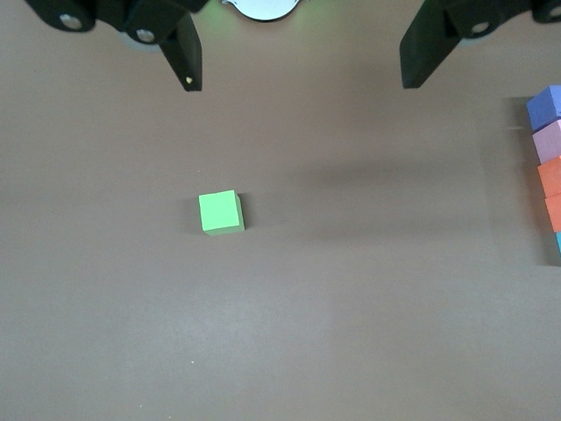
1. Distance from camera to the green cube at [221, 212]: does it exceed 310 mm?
Yes
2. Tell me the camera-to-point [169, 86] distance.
663 mm
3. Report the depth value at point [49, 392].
535 mm
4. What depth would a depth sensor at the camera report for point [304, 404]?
530 mm
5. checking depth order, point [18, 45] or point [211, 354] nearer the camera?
Point [211, 354]
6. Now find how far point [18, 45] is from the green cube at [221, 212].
572 mm
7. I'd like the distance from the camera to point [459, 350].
548 mm
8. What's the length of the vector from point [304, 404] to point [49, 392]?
407 mm
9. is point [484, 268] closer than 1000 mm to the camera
Yes
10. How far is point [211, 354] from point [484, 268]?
485 mm
